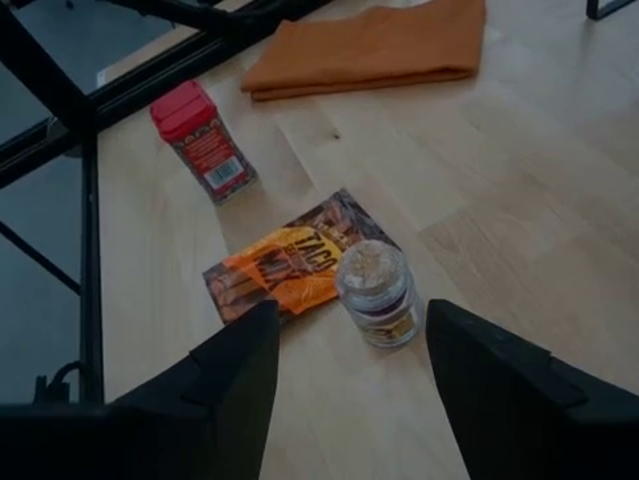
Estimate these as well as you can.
[request] If I'm looking through this camera, how far away is the point at [213, 143]?
A) 17.6 cm
B) 34.0 cm
[reply] B
[request] How much distance separates the camera from the point at [599, 180]?
A) 42.7 cm
B) 27.3 cm
[reply] B
[request] Checking: how far is the point at [498, 99] from my camera right now?
A) 34.4 cm
B) 24.1 cm
C) 48.9 cm
[reply] A
[request] Let me know the depth of the point at [434, 160].
A) 23.4 cm
B) 32.8 cm
[reply] B
